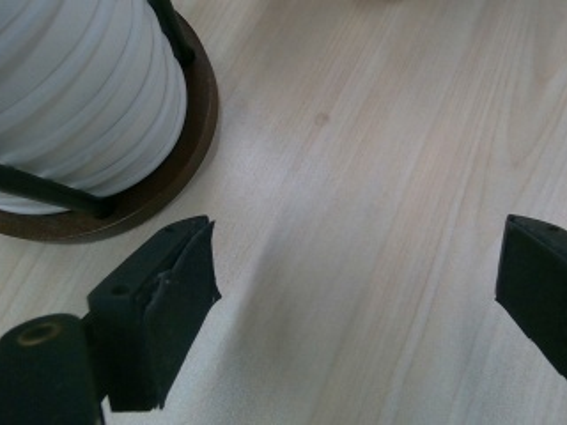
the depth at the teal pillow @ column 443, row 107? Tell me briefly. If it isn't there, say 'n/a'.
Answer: n/a
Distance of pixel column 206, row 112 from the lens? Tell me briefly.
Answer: From where the picture was taken, pixel column 206, row 112 is about 0.151 m away.
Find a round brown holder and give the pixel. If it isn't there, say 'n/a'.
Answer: column 169, row 167
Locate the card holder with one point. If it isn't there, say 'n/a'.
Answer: n/a
